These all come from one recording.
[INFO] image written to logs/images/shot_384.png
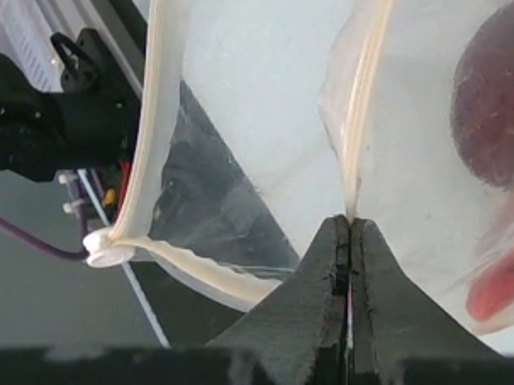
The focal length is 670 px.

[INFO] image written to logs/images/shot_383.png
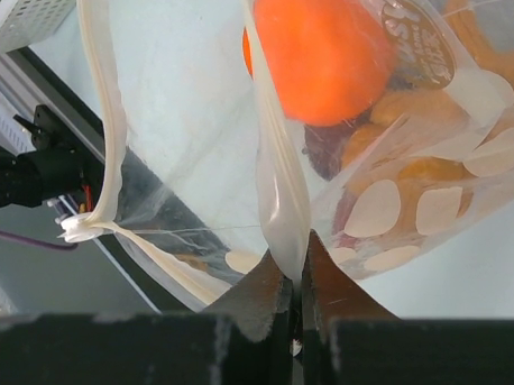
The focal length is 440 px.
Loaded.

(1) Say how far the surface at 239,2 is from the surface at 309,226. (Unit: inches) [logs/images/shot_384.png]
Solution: 6.5 inches.
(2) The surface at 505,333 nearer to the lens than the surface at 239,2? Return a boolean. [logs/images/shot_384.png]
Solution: True
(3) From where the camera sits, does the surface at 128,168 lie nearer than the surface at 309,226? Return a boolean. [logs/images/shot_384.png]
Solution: False
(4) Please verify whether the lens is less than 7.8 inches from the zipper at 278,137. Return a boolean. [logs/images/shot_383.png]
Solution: True
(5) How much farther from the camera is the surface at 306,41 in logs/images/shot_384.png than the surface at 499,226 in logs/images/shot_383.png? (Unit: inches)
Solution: 4.7 inches.
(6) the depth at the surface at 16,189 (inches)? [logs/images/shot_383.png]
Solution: 20.8 inches.
